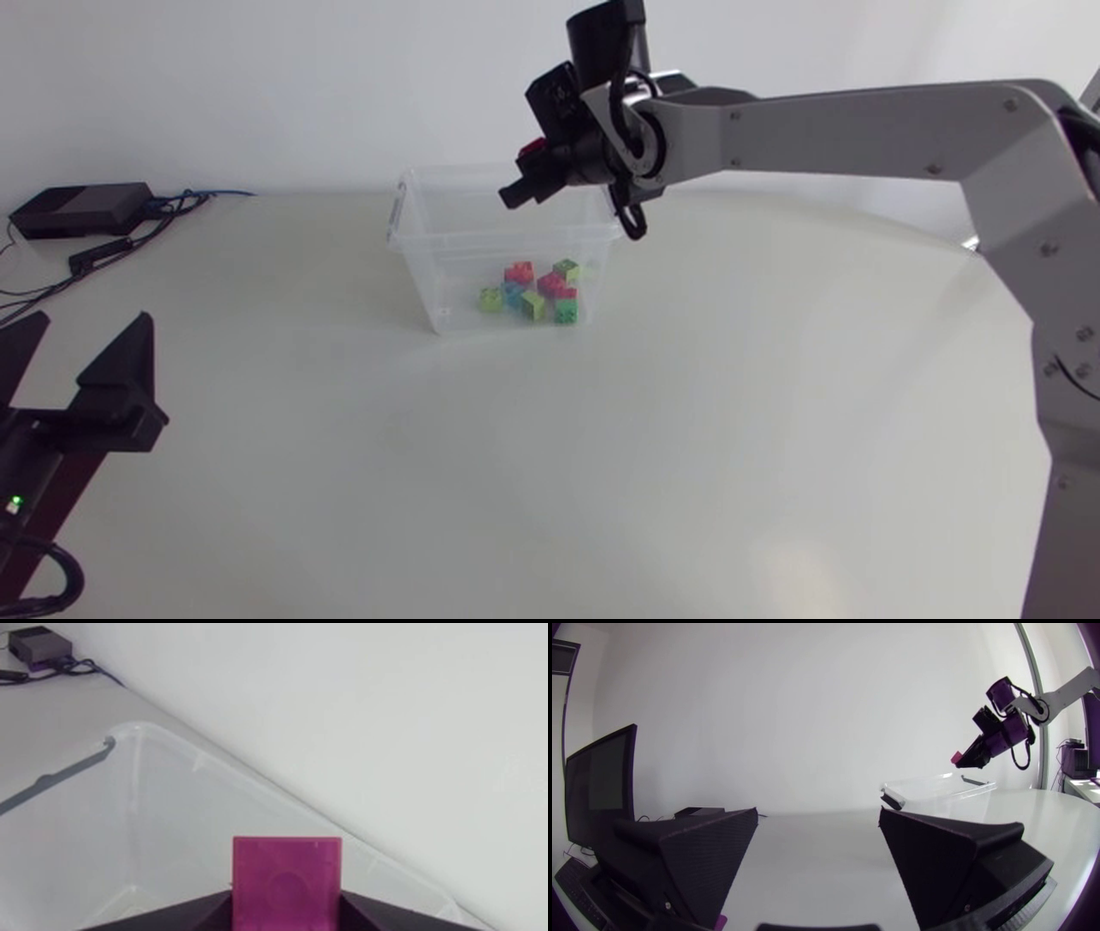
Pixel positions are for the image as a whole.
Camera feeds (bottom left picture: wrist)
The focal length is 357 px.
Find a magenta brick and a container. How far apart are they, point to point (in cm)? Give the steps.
Magenta brick: pixel (288, 889), depth ≈ 9.9 cm
Container: pixel (39, 790), depth ≈ 20.0 cm
Offset across the image ≈ 17.5 cm
Depth offset = 20.0 - 9.9 = 10.1 cm
Total distance = sqrt(offset across the image^2 + depth offset^2) = sqrt(17.5^2 + 10.1^2) = 20.2 cm
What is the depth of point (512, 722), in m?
0.365
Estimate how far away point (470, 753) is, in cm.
41.1
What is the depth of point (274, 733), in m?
0.557
